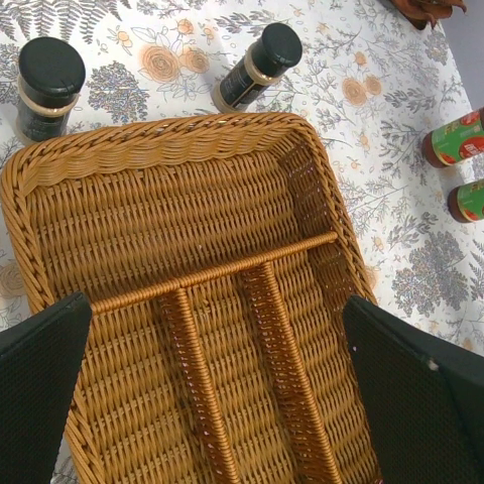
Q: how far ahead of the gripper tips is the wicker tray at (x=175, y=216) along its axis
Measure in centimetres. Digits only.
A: 19.9
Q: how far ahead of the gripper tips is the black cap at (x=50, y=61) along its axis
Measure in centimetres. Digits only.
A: 18.8
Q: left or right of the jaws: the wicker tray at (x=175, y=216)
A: left
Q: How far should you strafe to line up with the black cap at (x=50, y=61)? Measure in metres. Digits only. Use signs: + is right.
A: -0.110
